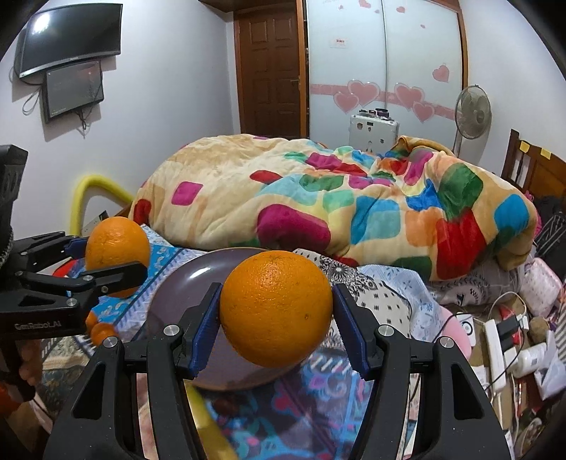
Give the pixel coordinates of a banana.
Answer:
(209,425)

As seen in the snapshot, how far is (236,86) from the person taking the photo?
223.7 cm

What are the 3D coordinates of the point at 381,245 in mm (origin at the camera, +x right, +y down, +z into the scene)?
(218, 22, 419)

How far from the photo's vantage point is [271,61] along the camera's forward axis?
195.4 cm

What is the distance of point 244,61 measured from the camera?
2.019 metres

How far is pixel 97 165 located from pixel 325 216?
4.398 feet

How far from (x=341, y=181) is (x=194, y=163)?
1.552 feet

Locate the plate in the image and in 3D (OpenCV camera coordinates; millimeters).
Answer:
[177, 301], at (-120, 81, 238)

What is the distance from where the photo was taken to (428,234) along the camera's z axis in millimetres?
395

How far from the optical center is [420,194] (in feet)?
1.832

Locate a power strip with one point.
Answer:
(495, 350)

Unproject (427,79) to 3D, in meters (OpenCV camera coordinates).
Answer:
(1.295, -1.331, 1.172)

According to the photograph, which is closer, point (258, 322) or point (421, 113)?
point (258, 322)

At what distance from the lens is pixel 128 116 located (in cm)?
108.4

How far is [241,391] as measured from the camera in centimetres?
15.6

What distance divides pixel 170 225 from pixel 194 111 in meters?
1.767

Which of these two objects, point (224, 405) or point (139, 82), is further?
point (139, 82)

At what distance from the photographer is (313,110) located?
5.651 feet

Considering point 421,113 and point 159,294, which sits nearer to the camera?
point 159,294

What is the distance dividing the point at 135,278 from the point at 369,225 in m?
0.450
